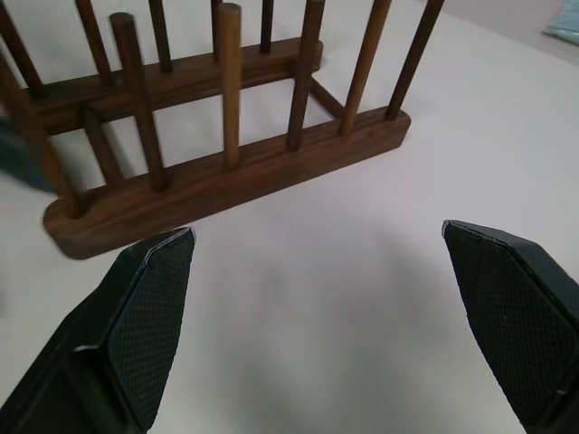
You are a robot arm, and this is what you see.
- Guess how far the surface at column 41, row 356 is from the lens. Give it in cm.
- 5.5 centimetres
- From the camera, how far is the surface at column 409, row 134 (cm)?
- 25.8 centimetres
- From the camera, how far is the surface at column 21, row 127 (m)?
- 0.123 metres
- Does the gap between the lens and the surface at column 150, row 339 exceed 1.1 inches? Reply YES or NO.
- YES
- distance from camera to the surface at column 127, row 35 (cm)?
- 12.0 centimetres
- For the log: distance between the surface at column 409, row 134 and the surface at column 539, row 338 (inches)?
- 8.4 inches
